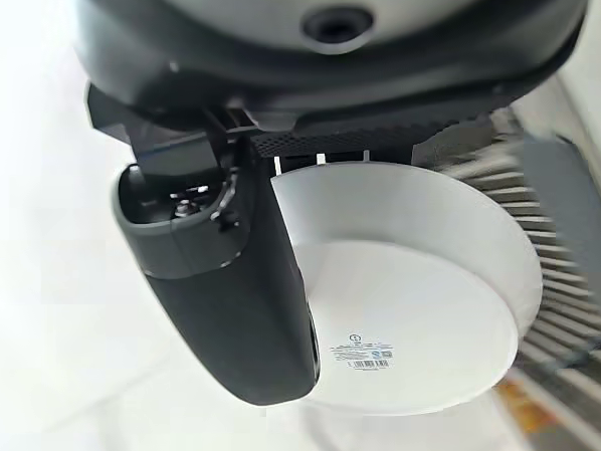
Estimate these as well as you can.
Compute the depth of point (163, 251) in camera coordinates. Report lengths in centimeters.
6.0 cm.

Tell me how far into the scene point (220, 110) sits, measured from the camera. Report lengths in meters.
0.058 m.

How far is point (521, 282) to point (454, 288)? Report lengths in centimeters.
3.4 cm.

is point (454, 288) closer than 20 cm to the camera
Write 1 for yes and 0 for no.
1

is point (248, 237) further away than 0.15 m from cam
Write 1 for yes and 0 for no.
0

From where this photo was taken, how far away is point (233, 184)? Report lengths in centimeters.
6.2 cm.

